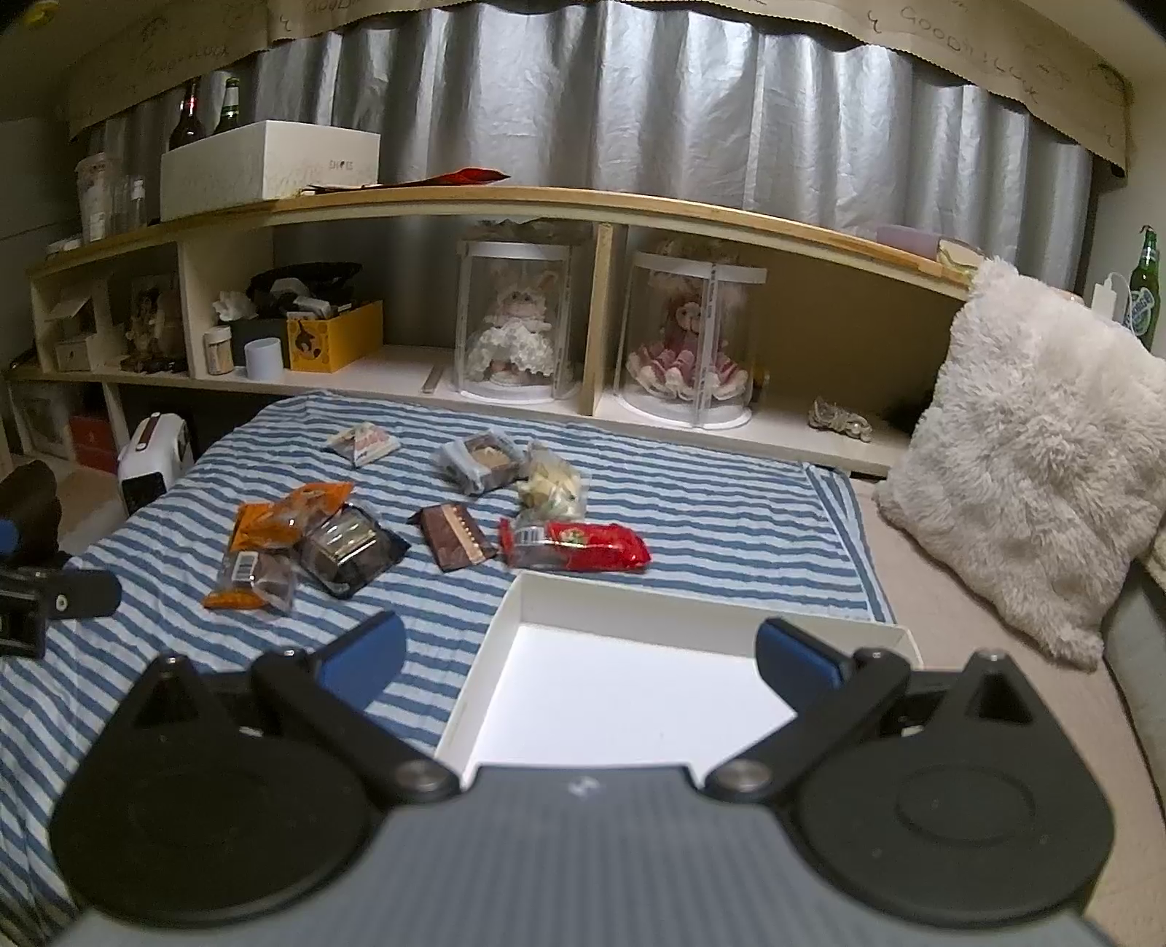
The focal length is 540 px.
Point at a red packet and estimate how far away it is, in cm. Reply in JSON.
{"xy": [583, 548], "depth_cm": 47.0}
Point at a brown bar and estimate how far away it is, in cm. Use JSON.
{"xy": [452, 540], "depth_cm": 47.7}
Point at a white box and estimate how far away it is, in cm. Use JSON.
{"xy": [525, 606], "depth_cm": 41.7}
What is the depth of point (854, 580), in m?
0.480
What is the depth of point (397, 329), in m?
0.970
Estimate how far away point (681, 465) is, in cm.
63.2
